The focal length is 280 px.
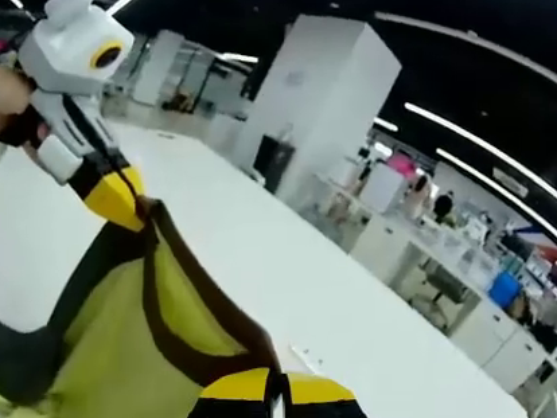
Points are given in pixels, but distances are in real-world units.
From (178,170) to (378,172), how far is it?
71.99 inches

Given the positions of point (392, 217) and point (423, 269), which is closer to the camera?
point (392, 217)

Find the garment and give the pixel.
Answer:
(109,366)

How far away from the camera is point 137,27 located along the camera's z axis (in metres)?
4.65

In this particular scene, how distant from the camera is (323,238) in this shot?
116.2 centimetres

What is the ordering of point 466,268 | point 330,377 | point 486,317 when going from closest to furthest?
point 330,377, point 486,317, point 466,268

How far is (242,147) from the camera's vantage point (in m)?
3.44

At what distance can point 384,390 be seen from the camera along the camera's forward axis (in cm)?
47.1

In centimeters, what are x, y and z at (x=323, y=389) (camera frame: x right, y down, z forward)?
(1.6, 6.2, 8.4)

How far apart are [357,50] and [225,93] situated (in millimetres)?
4208

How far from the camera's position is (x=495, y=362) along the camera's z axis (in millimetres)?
1465

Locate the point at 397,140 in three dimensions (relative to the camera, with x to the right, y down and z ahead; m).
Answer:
(3.025, -1.831, 6.760)

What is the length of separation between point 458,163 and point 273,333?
7.25 m

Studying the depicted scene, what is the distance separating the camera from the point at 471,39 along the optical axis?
179.5 centimetres

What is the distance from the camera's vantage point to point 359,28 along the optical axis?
2582 mm

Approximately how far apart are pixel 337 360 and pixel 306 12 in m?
3.98

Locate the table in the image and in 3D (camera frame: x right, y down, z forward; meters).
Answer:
(392, 325), at (0.333, 0.332, 0.732)

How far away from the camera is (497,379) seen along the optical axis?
141.8 centimetres

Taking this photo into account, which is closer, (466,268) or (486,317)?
(486,317)
